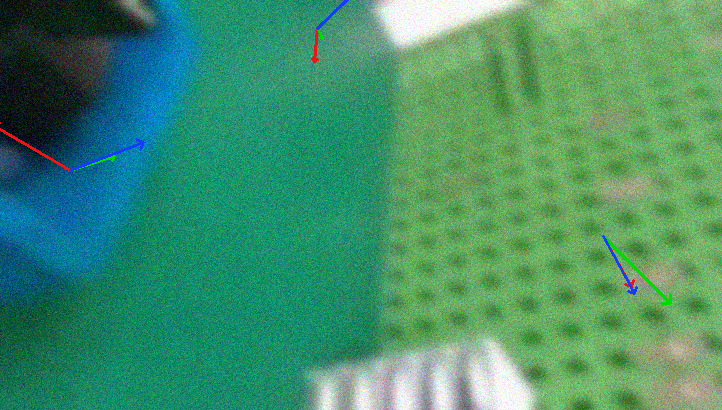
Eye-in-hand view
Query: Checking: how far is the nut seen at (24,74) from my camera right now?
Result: 38.8 centimeters.
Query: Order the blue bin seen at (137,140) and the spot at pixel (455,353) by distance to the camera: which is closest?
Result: The blue bin seen at (137,140).
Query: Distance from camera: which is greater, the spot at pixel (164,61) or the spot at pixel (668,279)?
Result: The spot at pixel (668,279).
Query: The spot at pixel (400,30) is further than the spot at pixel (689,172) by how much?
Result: 81.2 centimeters.
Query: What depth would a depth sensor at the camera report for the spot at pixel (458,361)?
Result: 55.9 centimeters.
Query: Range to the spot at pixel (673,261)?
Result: 66.4 centimeters.
